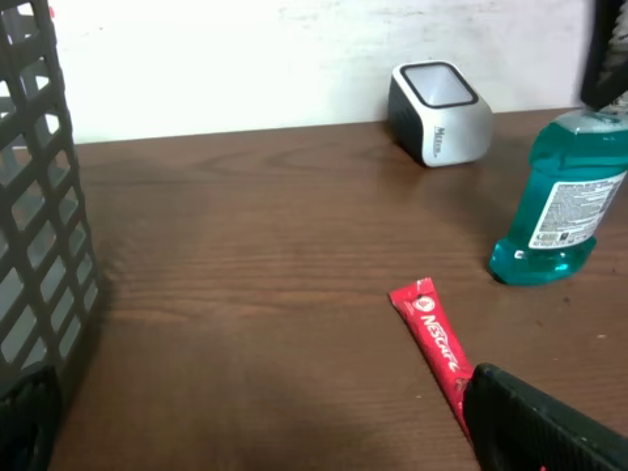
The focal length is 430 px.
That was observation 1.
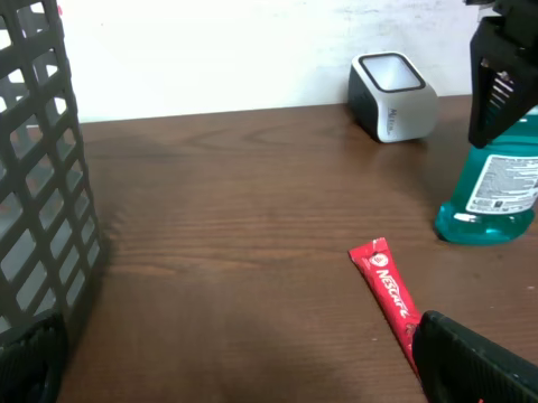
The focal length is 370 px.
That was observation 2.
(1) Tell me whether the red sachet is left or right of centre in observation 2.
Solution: Right
